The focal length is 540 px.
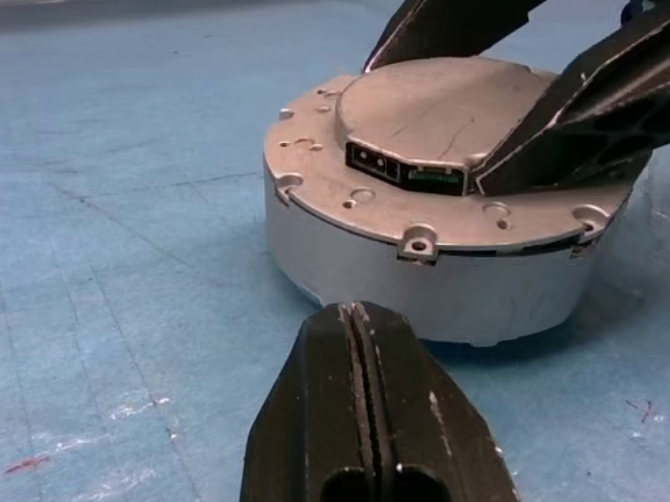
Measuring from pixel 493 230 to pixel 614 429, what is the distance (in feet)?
0.17

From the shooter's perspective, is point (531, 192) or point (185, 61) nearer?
point (531, 192)

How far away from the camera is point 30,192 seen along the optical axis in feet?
0.60

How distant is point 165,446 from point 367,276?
0.174ft

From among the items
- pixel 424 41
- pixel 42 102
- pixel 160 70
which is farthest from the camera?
pixel 160 70

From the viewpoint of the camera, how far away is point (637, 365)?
5.16 inches

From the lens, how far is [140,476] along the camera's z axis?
100mm

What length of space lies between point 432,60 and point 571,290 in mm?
76

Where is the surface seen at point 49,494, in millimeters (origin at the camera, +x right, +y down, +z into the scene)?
(-53, 45, 95)

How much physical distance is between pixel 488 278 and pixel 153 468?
2.91 inches

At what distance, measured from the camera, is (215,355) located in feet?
0.41

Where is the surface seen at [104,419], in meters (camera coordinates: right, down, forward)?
(-0.048, 0.035, 0.109)

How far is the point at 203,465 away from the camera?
10.2 cm

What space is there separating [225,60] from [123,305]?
223mm

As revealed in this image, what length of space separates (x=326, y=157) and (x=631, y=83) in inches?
2.47

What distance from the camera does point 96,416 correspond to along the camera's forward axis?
110mm

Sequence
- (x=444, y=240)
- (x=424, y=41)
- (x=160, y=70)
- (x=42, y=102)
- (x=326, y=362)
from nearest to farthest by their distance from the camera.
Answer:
(x=326, y=362) < (x=444, y=240) < (x=424, y=41) < (x=42, y=102) < (x=160, y=70)

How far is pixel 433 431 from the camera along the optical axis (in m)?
0.07

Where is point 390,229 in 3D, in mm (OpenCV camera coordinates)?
(10, -4, 105)

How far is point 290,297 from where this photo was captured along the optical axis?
0.15m

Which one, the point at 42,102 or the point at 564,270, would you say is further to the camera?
the point at 42,102

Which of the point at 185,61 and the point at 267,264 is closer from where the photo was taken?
the point at 267,264

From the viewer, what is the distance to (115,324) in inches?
5.21
